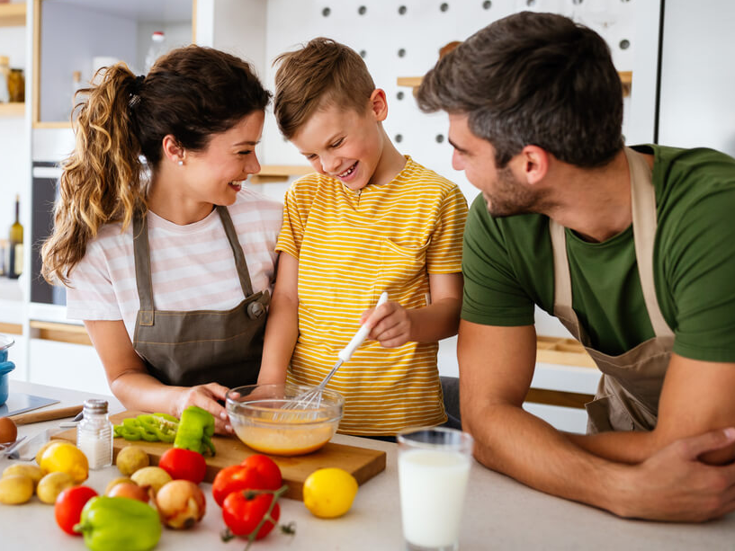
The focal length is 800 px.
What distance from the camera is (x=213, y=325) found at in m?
1.68

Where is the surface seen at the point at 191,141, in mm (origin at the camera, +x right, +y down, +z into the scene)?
(-376, -286, 1690)

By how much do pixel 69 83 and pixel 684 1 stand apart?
2.55 meters

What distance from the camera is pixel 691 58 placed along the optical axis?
2248 mm

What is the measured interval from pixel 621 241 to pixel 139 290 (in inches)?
37.9

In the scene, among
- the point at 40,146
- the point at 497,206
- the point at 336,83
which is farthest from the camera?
the point at 40,146

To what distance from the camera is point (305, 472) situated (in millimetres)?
1148

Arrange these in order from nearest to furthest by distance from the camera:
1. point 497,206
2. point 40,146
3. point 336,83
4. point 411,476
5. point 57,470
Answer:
point 411,476
point 57,470
point 497,206
point 336,83
point 40,146

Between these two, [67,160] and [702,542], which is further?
[67,160]

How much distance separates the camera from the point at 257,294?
175cm

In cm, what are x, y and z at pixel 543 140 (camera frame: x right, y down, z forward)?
(27, -21, 124)

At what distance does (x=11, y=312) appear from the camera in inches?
137

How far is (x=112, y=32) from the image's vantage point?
3.62 meters

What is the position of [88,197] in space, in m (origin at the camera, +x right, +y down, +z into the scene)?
(-0.58, -0.16, 1.64)

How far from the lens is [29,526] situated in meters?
0.99

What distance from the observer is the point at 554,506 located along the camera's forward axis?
3.70 ft

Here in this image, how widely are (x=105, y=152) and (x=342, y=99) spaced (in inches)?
20.2

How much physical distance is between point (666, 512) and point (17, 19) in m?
3.88

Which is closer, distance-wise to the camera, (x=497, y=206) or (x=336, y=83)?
(x=497, y=206)

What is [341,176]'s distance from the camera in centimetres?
167

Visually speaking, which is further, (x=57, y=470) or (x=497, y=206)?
(x=497, y=206)

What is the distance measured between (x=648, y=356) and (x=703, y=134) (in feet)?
3.73

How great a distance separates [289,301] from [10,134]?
9.75 feet
